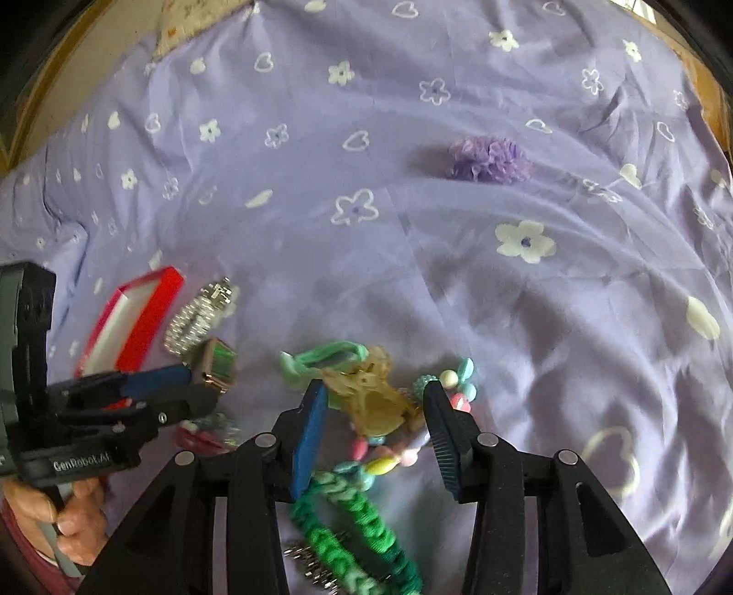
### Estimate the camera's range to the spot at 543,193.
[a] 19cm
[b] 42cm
[a]

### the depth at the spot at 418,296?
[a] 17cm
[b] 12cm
[a]

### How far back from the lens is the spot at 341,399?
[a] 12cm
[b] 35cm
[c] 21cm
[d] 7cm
[a]

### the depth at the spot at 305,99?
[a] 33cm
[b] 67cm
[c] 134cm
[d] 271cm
[a]

